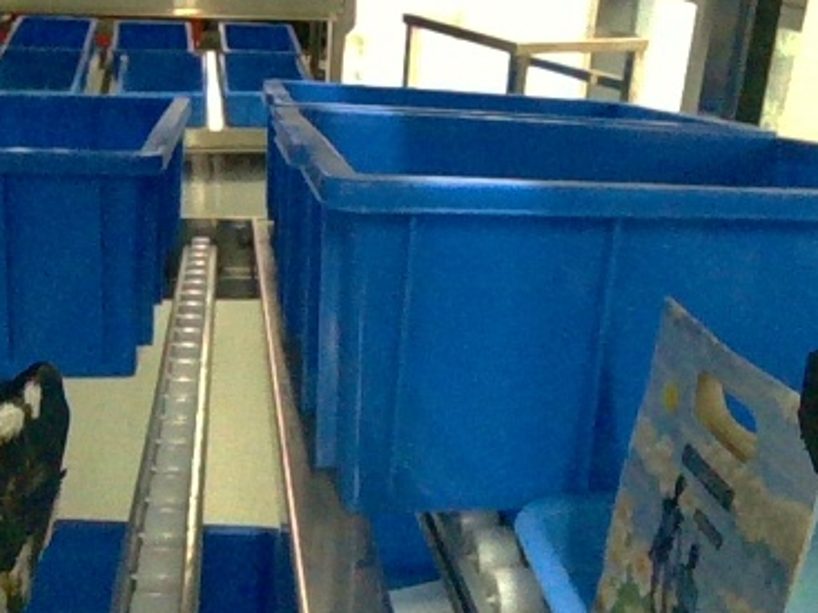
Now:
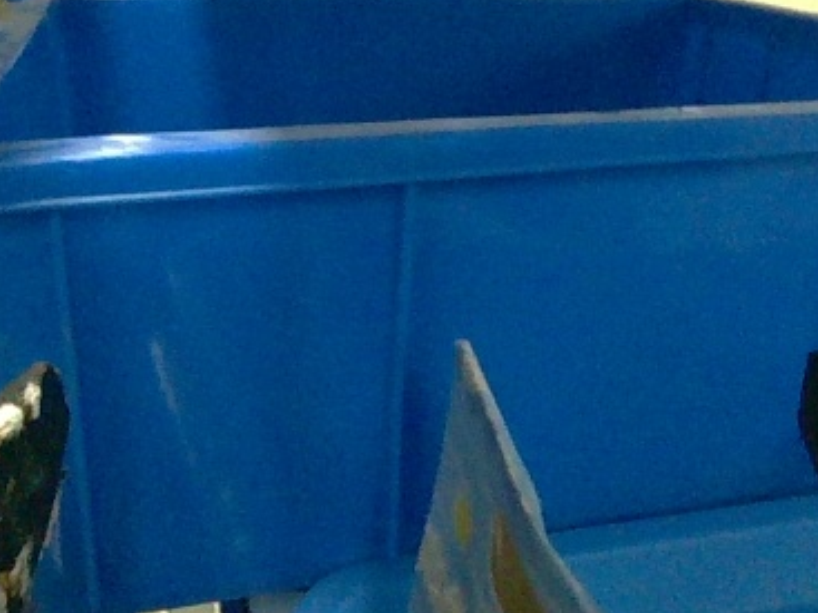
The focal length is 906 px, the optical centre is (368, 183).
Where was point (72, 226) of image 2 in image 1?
[419, 227]
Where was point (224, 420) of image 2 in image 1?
[487, 369]
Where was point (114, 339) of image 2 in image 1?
[431, 304]
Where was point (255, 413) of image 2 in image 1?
[507, 366]
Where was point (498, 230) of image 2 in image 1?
[670, 256]
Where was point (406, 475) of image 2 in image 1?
[597, 428]
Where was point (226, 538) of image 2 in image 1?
[476, 458]
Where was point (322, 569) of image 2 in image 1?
[535, 492]
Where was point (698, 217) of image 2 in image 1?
[801, 261]
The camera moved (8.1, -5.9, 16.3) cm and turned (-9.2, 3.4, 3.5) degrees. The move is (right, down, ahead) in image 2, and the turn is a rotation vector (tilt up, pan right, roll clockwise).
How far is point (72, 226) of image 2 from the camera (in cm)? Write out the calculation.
In image 1: (419, 227)
Lens distortion: small
Without the rotation = (419, 227) rotated by (9.2, -3.4, -3.5) degrees = (363, 80)
Disparity in x = 363 − 72 = 291 px
Pixels from centre = 363 − 368 = -5 px
Depth = (focal length × move right − pixels from centre × move ahead) ÷ disparity = (906 × 8.1 − (-5) × 16.3) ÷ 291 = (7338.6 − (-81.5)) ÷ 291 = 7420.1 ÷ 291 = 25.5 cm
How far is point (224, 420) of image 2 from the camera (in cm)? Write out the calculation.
In image 1: (487, 369)
Lens distortion: small
Without the rotation = (487, 369) rotated by (9.2, -3.4, -3.5) degrees = (437, 215)
Disparity in x = 437 − 224 = 213 px
Pixels from centre = 437 − 368 = 69 px
Depth = (focal length × move right − pixels from centre × move ahead) ÷ disparity = (906 × 8.1 − 69 × 16.3) ÷ 213 = (7338.6 − 1124.7) ÷ 213 = 6213.9 ÷ 213 = 29.2 cm
